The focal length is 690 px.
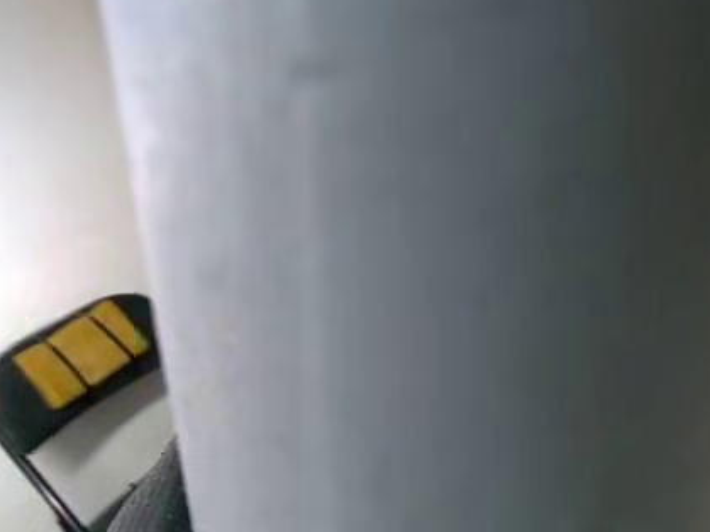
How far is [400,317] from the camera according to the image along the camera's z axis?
0.163 ft

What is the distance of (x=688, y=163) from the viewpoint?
46 millimetres

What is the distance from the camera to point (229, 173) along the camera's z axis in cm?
5.1

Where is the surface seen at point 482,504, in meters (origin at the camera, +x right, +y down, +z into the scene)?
(0.010, 0.019, 0.053)

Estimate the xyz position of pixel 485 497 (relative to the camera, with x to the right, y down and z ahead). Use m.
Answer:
(0.010, 0.018, 0.053)

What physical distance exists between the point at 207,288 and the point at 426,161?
0.069 ft

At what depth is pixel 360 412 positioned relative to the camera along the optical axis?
5.2cm

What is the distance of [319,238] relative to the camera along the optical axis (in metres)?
0.050

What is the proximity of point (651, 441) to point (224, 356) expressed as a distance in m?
0.034

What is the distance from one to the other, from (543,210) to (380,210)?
0.036 feet

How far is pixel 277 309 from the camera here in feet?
0.172

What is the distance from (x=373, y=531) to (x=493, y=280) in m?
0.023

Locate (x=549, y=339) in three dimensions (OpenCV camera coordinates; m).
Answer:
(0.014, 0.005, 0.049)

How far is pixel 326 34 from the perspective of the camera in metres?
0.046

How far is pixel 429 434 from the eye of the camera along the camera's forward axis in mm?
52

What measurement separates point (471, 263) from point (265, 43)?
0.021 metres

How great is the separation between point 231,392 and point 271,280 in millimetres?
11

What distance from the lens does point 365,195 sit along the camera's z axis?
48mm
